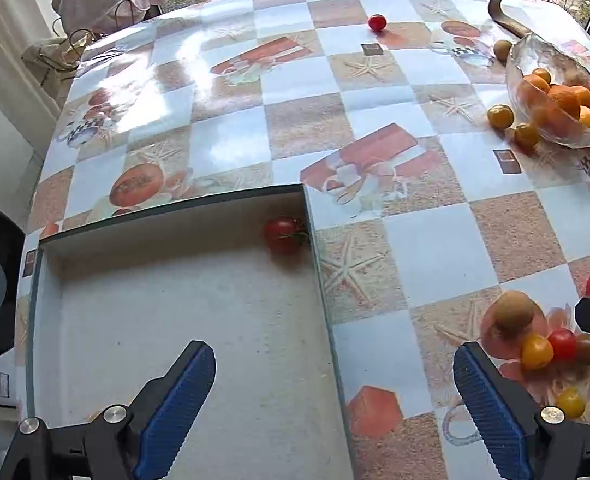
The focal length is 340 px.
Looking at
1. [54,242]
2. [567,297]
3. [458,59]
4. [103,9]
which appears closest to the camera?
[567,297]

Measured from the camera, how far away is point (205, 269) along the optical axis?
0.712ft

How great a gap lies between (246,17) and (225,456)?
445 mm

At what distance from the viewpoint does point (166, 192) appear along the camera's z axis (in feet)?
0.825

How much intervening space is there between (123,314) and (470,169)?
0.909ft

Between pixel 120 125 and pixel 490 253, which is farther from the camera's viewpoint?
pixel 120 125

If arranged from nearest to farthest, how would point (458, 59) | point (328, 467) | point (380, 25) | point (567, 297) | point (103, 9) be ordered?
point (328, 467) < point (567, 297) < point (458, 59) < point (380, 25) < point (103, 9)

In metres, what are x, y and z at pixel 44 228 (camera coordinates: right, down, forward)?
(-0.243, -0.013, 0.259)

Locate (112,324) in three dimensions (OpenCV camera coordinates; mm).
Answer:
(-131, 57, 208)

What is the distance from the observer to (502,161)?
23.0cm

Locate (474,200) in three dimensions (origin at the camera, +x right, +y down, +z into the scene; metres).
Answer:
(0.129, -0.030, 0.219)

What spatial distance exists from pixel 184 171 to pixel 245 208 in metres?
0.084

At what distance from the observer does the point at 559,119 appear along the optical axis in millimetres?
196

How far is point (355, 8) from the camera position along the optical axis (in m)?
0.342

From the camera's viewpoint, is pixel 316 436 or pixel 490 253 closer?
pixel 316 436

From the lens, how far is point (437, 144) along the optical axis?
0.243 metres

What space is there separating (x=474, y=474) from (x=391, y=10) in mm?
472

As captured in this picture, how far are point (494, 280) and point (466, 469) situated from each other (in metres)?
0.125

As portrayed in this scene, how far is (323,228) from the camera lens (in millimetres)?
223

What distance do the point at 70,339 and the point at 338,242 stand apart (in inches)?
8.42

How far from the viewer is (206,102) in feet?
0.954

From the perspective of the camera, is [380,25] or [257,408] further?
[380,25]

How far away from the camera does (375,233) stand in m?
0.217
